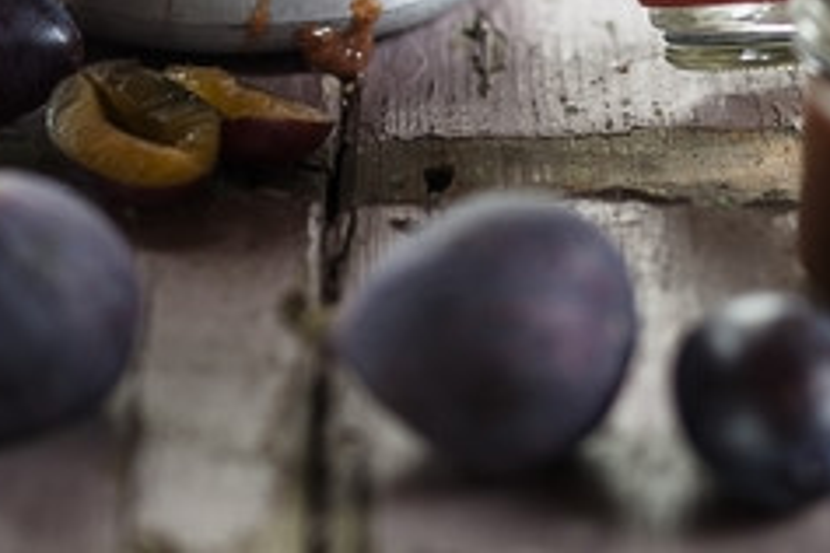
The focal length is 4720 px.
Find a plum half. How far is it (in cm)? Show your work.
Location: (134, 131)
Opposite edges: (50, 99), (215, 162)
Span in the image = √((215 - 50)² + (162 - 99)²) = 177 px
Physical span ≈ 3.6 cm
Depth = focal length · physical span / span in the image = 4720 · 3.6 / 177 = 96.0 cm
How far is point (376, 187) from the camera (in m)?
0.96
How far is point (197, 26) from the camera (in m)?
0.99
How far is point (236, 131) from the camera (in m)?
0.96
